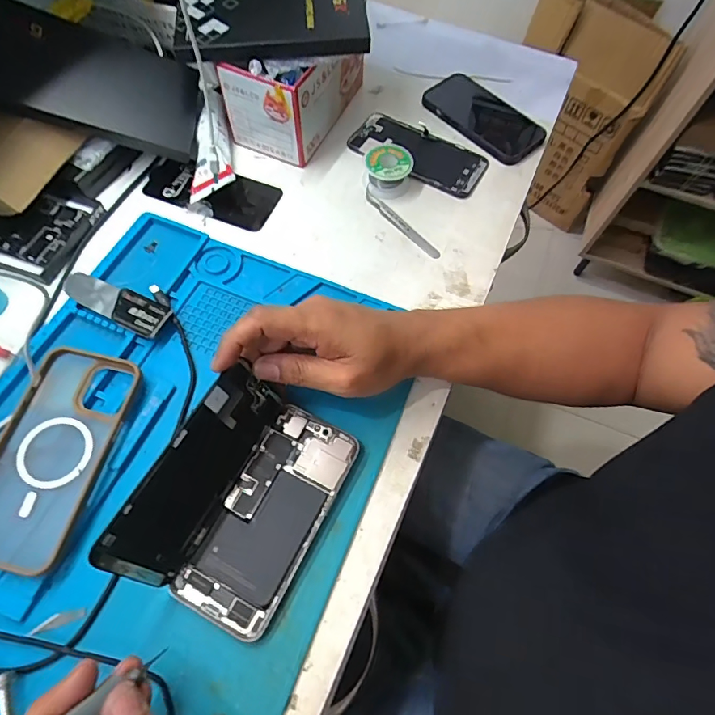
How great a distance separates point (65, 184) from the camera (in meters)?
0.470

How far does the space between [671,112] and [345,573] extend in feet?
3.742

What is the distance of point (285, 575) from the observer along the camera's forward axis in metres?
0.326

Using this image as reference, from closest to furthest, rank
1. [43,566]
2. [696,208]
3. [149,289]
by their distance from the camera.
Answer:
[43,566], [149,289], [696,208]

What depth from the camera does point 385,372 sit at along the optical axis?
337 mm

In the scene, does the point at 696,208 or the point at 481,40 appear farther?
the point at 696,208

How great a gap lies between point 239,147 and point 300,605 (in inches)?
19.00

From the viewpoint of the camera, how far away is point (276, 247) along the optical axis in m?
0.470

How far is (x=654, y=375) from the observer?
0.381 meters

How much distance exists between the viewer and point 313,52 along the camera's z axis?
447 millimetres

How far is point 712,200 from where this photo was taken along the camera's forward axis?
3.304 feet

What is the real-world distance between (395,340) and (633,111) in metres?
1.106

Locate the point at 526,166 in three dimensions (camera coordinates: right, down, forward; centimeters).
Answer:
(19.5, -22.1, 52.4)

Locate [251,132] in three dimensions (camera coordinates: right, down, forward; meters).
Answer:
(-0.118, -0.253, 0.510)

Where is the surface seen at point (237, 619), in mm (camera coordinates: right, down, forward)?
(-83, 181, 314)

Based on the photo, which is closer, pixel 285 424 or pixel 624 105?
pixel 285 424

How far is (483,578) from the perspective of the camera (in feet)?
1.279

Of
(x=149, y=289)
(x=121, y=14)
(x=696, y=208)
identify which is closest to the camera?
(x=149, y=289)

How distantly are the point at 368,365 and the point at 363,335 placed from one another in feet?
0.072

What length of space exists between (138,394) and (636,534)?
375 mm

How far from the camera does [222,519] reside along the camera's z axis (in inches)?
13.39

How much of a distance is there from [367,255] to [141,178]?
0.274 metres

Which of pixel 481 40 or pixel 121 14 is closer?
pixel 121 14
